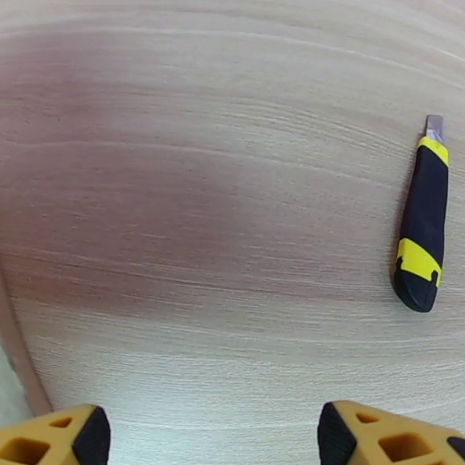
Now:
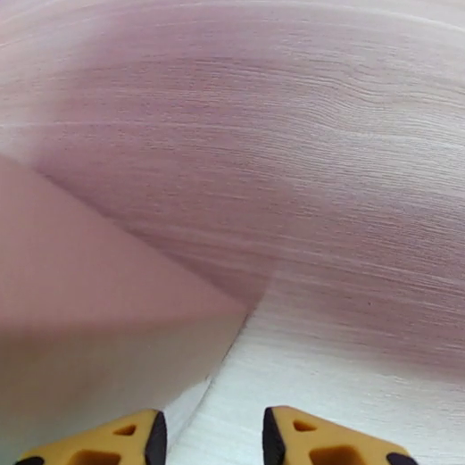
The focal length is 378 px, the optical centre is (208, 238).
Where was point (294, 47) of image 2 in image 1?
[8, 75]
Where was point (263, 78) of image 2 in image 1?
out of view
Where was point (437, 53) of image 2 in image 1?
[127, 59]
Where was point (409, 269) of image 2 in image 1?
[57, 251]
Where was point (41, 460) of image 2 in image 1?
on the gripper
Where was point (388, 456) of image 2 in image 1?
on the gripper
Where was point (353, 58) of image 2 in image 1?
[48, 78]
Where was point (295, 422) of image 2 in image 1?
on the gripper
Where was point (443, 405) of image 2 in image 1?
[98, 365]
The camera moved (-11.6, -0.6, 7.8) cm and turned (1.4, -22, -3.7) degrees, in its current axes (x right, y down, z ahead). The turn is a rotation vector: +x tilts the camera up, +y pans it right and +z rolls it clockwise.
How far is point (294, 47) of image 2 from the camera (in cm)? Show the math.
Same point in image 1: (8, 75)
Lens distortion: too large to triangulate
Depth ≈ 24.1 cm
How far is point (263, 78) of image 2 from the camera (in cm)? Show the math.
Same point in image 1: out of view, so can't triangulate
Depth ≈ 24.2 cm
